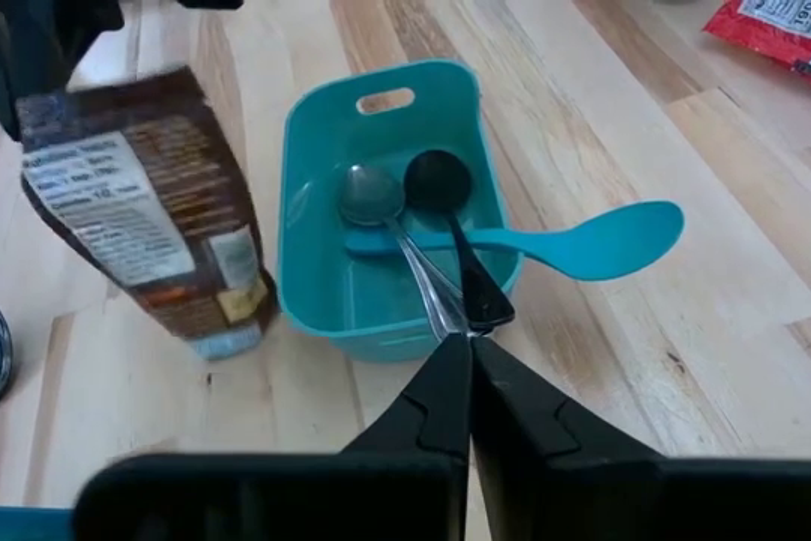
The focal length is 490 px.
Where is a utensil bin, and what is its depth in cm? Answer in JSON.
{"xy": [350, 298], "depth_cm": 26.7}
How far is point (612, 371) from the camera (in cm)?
22.5
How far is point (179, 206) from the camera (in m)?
0.188
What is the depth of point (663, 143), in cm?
28.6
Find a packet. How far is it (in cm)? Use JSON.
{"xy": [132, 179], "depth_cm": 17.8}
